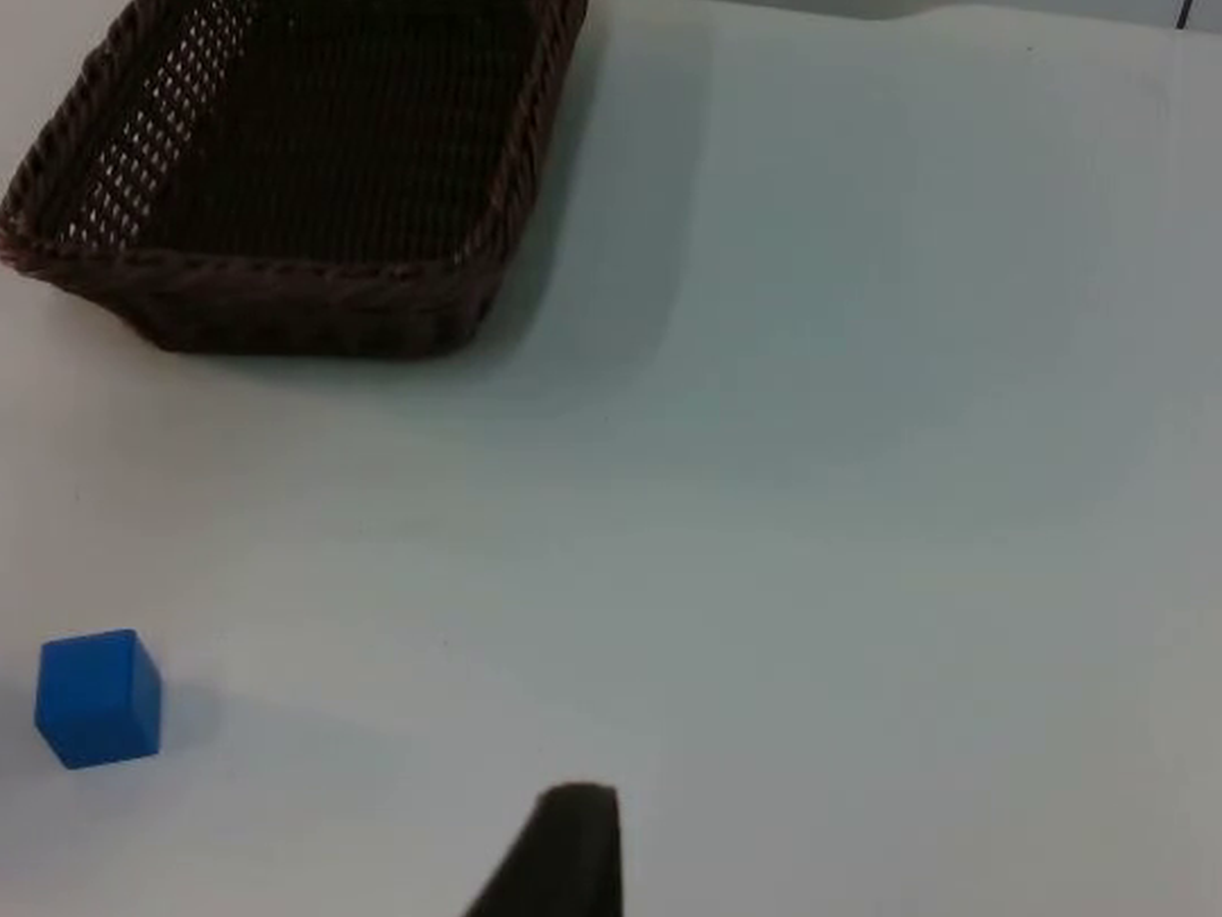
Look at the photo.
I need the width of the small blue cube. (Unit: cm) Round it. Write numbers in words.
four centimetres
